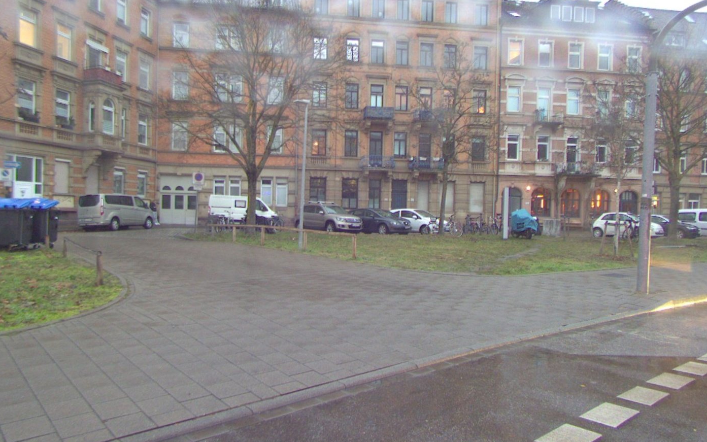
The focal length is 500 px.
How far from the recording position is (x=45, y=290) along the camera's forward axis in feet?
24.3

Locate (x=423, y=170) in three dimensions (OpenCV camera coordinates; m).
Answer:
(5.29, -3.81, 39.84)

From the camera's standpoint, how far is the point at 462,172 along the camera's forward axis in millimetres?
40644

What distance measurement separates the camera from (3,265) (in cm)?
993

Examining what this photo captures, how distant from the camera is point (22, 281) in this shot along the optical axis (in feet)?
27.0

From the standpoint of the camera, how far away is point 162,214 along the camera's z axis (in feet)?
118

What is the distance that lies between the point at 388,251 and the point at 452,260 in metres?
2.27

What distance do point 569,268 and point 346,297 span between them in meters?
7.97

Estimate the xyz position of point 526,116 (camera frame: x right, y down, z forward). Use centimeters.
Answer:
(1361, -801, 4170)

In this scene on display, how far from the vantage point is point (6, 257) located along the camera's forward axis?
1128cm

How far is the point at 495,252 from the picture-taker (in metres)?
17.5

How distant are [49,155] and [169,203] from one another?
1062cm

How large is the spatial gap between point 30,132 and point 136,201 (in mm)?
6396

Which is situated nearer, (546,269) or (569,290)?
(569,290)

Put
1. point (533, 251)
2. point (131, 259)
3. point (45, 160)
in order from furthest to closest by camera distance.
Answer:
point (45, 160), point (533, 251), point (131, 259)

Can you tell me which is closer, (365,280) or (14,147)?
(365,280)

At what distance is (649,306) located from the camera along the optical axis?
9.49 meters

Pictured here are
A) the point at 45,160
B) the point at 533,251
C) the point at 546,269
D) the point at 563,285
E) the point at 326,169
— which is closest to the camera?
the point at 563,285

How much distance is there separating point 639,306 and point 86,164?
2859 centimetres

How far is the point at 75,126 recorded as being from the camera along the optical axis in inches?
1102

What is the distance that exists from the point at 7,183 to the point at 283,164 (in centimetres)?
1898

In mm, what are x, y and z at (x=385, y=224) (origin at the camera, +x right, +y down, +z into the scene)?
(1589, 146, 25877)

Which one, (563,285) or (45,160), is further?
(45,160)
